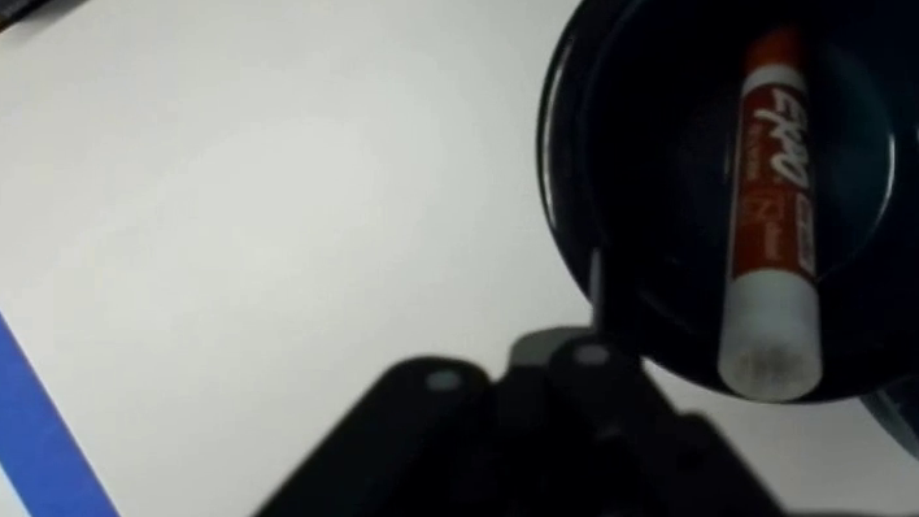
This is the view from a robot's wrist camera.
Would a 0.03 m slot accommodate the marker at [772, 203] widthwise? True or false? True
